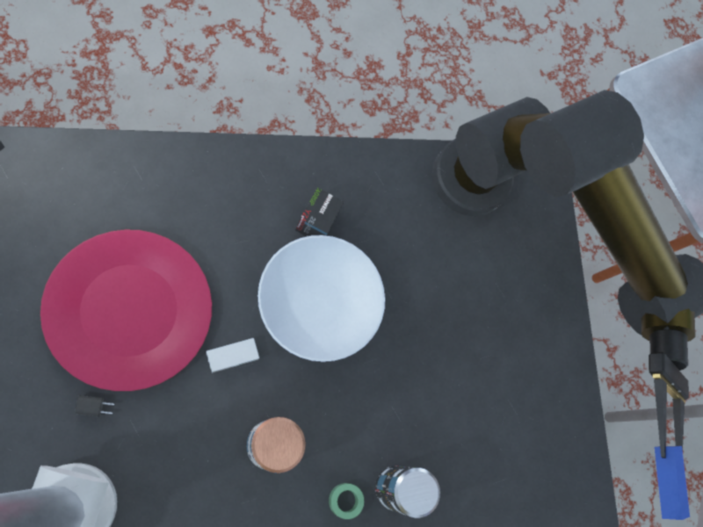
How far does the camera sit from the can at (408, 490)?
38.4 in.
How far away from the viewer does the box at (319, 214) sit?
43.7 in.
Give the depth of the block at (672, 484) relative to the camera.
40.8 in.
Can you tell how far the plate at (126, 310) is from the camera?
42.2 in.
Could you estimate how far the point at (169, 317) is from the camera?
42.6 in.
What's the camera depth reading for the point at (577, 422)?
46.5 in.
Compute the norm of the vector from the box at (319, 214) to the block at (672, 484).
26.1 in.
